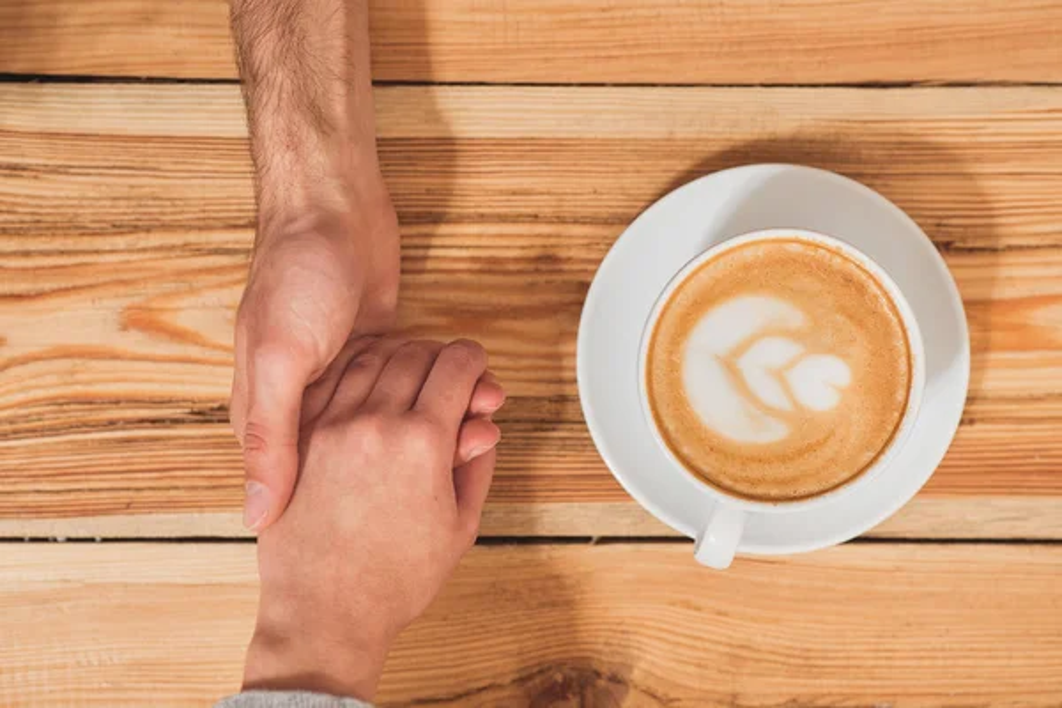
4 in of clearance, enough for the white saucer? (yes/no) no
Jaw opening for the white coffee cup in inches? Leave out the unit. 4.1
Guess how far the white saucer is from the lens. Use inches. Leave out the unit. 22.0
What depth does the camera see the white coffee cup at in inches? Leave out the unit. 20.6
